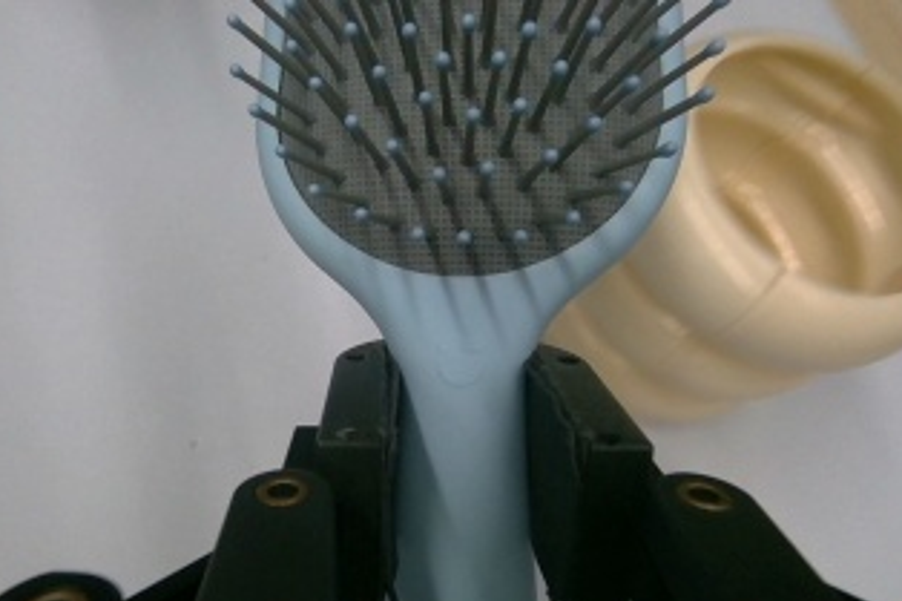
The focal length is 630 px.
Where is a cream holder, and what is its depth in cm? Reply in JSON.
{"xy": [788, 274], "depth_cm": 15.0}
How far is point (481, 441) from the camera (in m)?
0.079
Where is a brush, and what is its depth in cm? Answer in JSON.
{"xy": [498, 173], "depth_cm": 7.6}
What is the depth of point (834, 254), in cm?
20.6
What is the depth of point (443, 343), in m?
0.079
